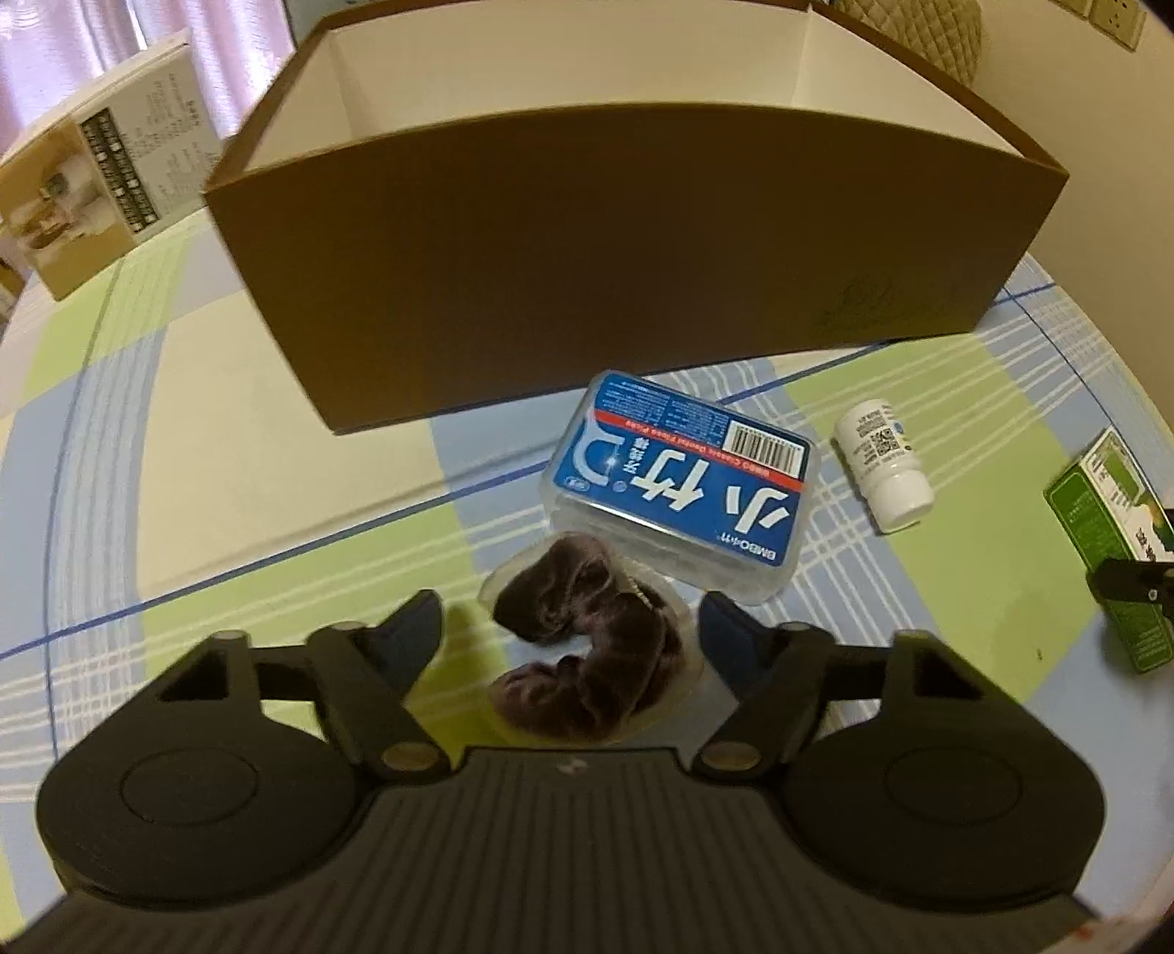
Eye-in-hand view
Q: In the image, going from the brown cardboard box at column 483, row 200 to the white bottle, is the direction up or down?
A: down
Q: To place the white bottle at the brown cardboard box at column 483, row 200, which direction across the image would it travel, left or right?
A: left
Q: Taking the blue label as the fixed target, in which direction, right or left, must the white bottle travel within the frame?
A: left
